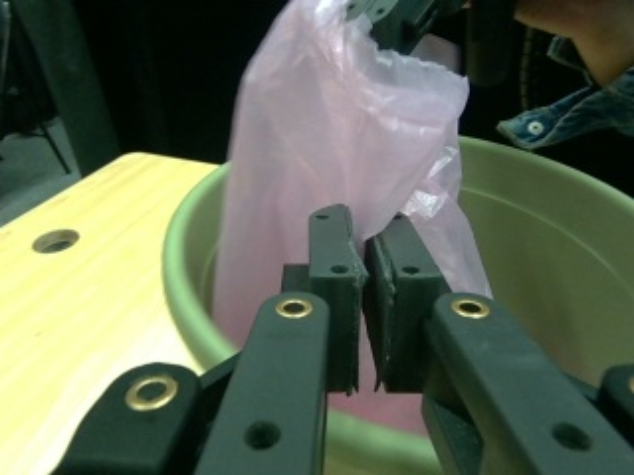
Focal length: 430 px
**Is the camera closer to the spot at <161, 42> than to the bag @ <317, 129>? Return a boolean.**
false

